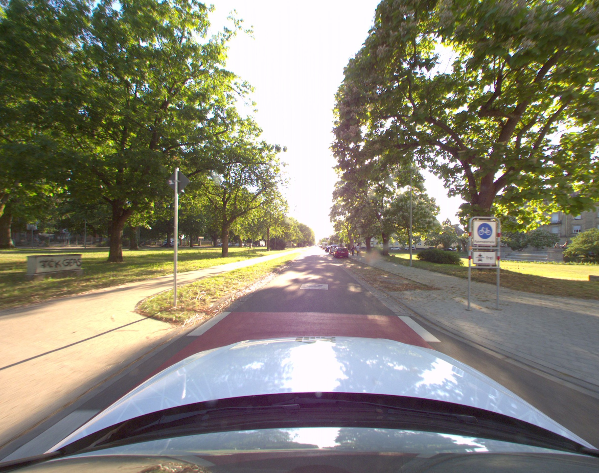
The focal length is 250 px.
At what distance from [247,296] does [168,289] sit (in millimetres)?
2302

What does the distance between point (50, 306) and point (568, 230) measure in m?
106

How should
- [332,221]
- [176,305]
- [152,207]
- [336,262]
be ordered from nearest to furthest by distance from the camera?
[176,305]
[152,207]
[336,262]
[332,221]

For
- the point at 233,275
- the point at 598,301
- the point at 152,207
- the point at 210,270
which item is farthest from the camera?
the point at 152,207

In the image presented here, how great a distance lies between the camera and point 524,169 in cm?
875

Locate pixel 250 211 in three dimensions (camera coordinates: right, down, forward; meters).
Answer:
(-4.53, -2.31, 23.32)

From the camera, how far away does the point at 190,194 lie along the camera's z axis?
17.5 meters

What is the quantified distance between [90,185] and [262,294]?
451 inches

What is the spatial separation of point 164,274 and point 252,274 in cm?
360

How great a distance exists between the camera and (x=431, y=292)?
7.66 meters

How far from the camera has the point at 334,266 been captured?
18.6 m

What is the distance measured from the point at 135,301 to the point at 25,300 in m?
2.11

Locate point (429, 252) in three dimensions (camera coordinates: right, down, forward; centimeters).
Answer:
(1167, 141, 2126)

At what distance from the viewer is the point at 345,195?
3019 cm

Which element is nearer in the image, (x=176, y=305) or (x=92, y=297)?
(x=176, y=305)

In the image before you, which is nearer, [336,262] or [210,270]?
[210,270]

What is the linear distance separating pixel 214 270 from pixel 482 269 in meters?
13.7

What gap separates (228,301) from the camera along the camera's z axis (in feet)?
21.6

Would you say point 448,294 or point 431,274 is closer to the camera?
point 448,294

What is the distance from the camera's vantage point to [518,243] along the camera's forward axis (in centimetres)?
6012

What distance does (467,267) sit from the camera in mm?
13032

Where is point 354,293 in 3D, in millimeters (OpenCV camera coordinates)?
(1784, 1790, 7656)

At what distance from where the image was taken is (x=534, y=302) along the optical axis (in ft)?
20.2
